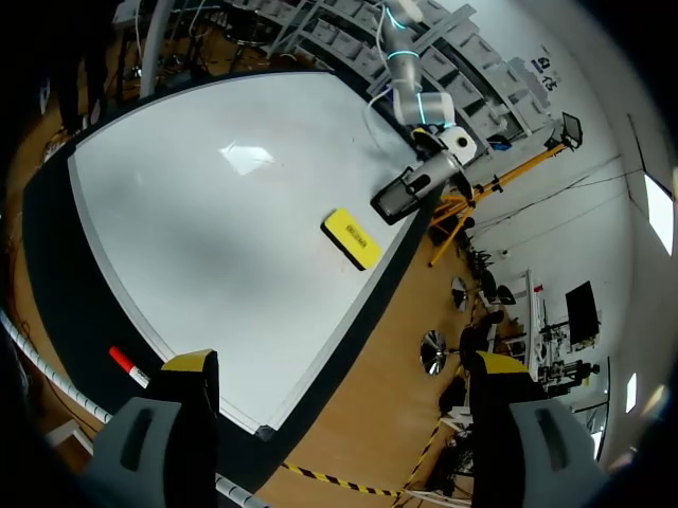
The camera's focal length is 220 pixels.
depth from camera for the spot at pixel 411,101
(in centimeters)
45 centimeters

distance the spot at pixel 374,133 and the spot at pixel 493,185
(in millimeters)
1690 millimeters

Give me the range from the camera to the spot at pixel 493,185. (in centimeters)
166 centimeters

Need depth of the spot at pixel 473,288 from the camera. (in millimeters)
2338 millimeters

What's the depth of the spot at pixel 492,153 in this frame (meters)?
1.50 meters

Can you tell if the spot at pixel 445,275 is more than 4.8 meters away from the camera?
No

